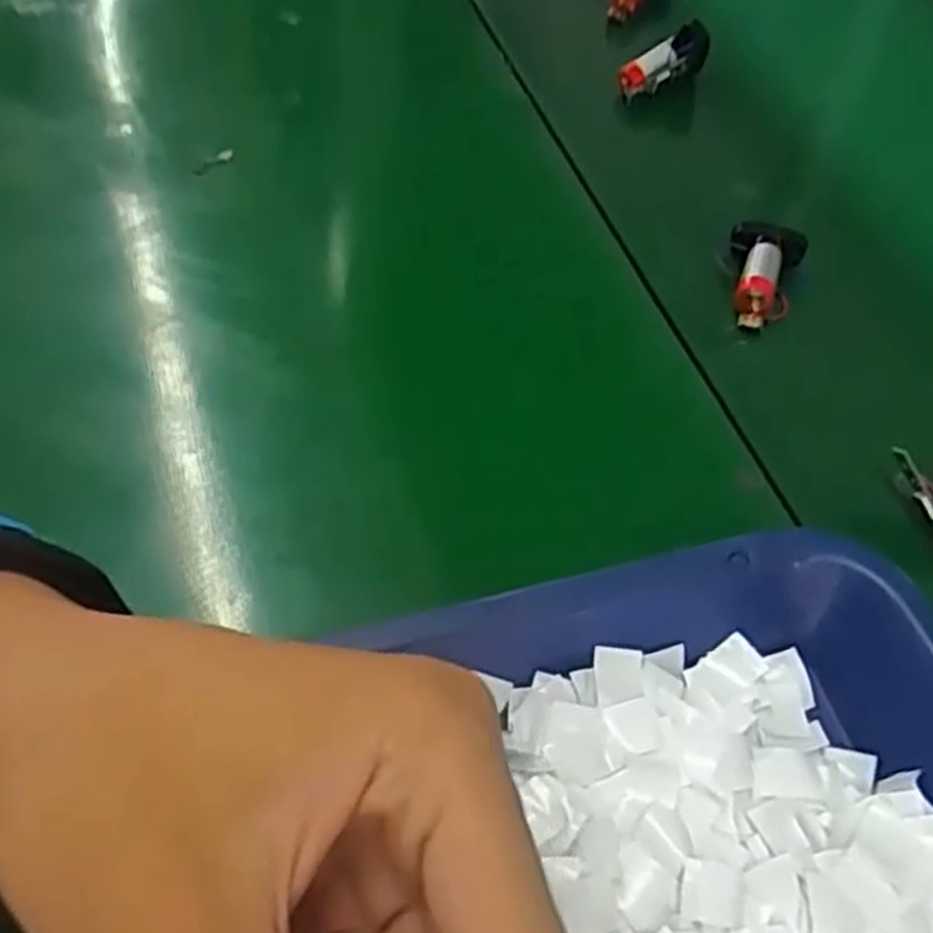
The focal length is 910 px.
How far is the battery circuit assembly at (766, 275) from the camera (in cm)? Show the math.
Opposite edges: (756, 221), (756, 332)
Physical size ≈ 4.9 cm
Apparent size = 332 − 221 = 111 px
Distance = focal length × physical size ÷ apparent size = 910 × 4.9 ÷ 111 = 40.2 cm
